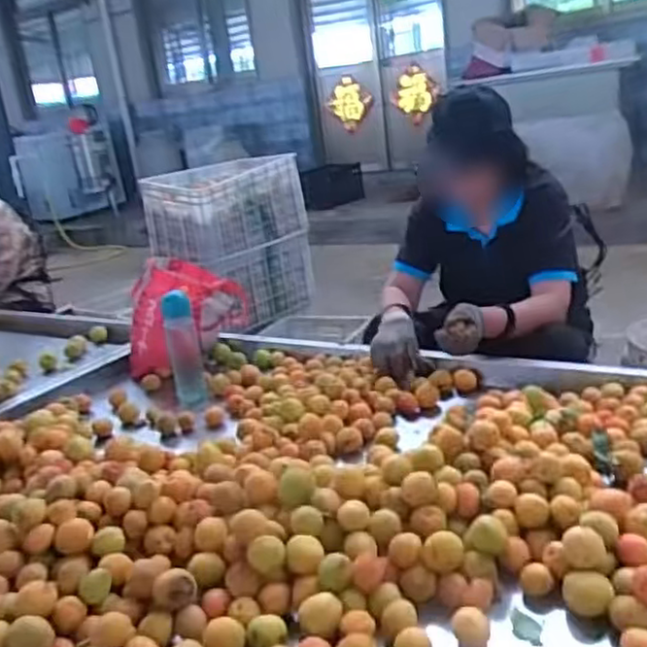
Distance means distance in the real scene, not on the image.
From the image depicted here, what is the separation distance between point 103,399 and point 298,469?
79.3cm

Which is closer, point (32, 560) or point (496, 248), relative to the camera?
point (32, 560)

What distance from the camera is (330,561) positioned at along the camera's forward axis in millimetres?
782

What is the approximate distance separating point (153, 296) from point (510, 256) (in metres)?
0.852

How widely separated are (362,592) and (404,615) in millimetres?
55

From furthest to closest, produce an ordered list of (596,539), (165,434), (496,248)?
(496,248) > (165,434) > (596,539)

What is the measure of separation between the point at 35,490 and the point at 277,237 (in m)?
1.537

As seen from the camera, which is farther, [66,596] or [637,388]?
[637,388]

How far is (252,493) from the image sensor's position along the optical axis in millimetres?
917

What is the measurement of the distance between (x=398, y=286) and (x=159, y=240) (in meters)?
1.059

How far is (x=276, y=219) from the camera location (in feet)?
7.940

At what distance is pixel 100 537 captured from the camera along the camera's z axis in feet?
2.836

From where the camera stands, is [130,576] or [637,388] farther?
[637,388]

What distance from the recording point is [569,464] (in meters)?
0.875

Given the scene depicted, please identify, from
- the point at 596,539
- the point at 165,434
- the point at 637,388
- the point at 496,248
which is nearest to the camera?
the point at 596,539

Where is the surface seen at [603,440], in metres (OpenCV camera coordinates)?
(0.423, 0.177, 1.021)

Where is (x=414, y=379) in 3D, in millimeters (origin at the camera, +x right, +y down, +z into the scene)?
(179, 110, 1337)

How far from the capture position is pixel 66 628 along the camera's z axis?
77.1 centimetres

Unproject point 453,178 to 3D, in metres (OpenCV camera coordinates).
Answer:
(0.293, -0.328, 1.529)

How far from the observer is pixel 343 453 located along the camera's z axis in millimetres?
1184

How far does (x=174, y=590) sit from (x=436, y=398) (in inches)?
26.04

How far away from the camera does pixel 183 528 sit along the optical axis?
89.4 centimetres

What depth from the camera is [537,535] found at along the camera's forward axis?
0.838m
